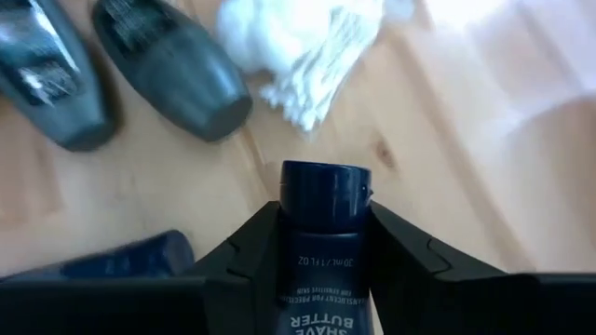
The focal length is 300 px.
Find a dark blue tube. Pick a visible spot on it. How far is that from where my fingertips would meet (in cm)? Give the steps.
Where the fingertips would meet: at (325, 217), depth ≈ 10.9 cm
Dark blue tube: at (323, 303), depth ≈ 8.0 cm
Ahead = object depth - fingertip depth = 8.0 - 10.9 = -2.9 cm
Right of the fingertips ≈ -0.3 cm
Down from the fingertips ≈ 1.8 cm
Straight-line distance = √(ahead² + right² + down²) = √((-2.9)² + (-0.3)² + 1.8²) = 3.4 cm
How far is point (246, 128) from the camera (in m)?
0.174
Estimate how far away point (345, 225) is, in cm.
8.3
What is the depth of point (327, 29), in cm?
16.9
